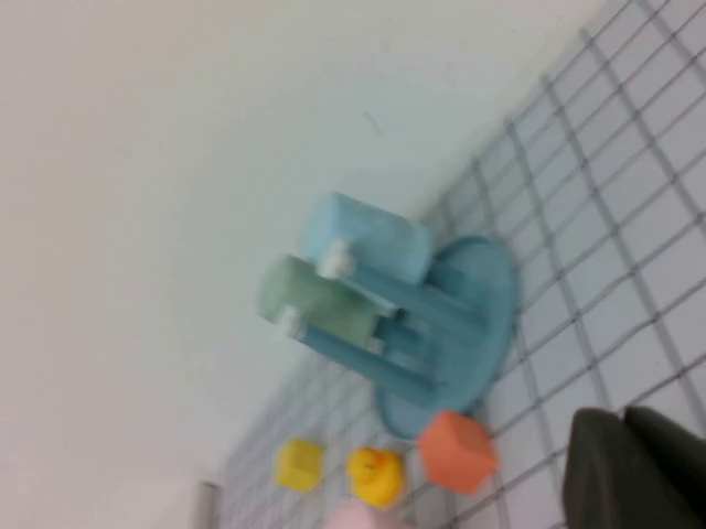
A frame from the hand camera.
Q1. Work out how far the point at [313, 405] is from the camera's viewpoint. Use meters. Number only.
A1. 0.673

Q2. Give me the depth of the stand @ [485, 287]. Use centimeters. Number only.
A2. 47.8

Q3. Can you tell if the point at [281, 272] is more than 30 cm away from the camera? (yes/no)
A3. yes

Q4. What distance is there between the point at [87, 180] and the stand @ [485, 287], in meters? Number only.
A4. 0.374

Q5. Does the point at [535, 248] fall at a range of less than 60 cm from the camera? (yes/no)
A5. yes

